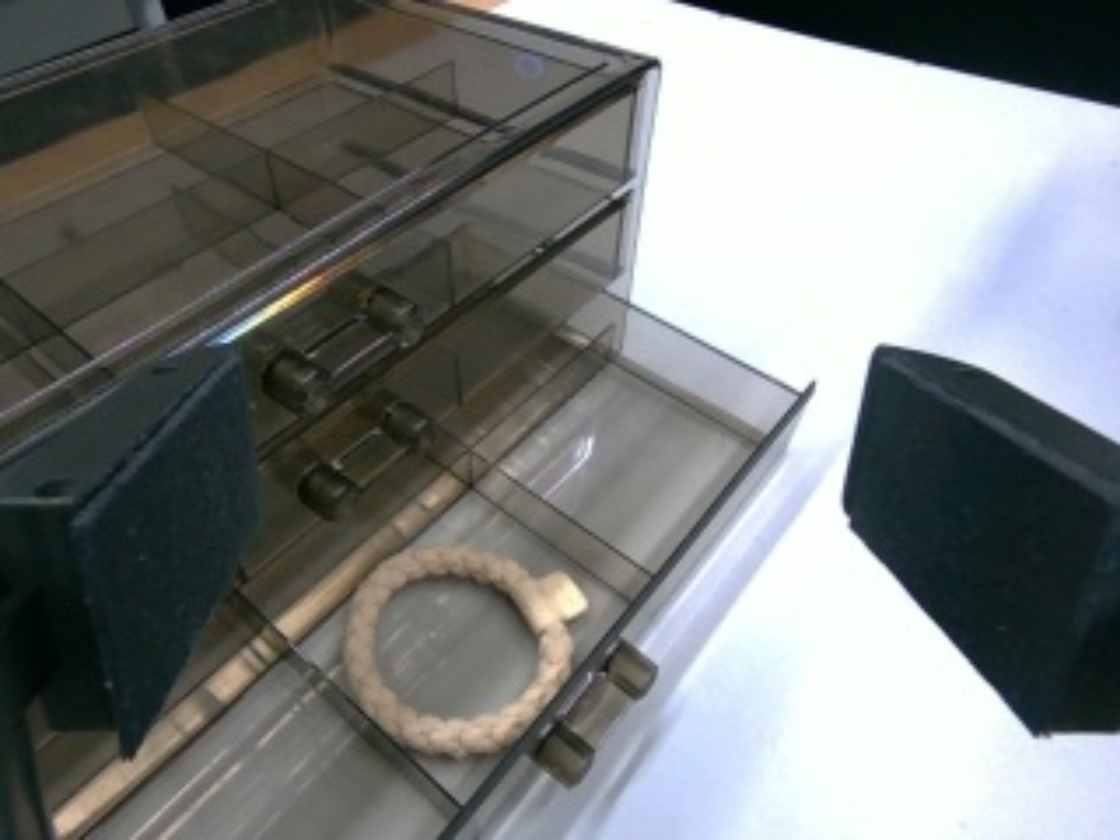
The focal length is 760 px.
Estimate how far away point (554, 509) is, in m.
0.23
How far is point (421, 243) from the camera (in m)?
0.16
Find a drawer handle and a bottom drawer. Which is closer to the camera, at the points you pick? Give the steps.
Drawer handle: pixel (624, 680), depth: about 17.5 cm
Bottom drawer: pixel (572, 467), depth: about 23.8 cm
Depths: 17.5 < 23.8
Answer: drawer handle
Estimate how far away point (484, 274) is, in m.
0.19
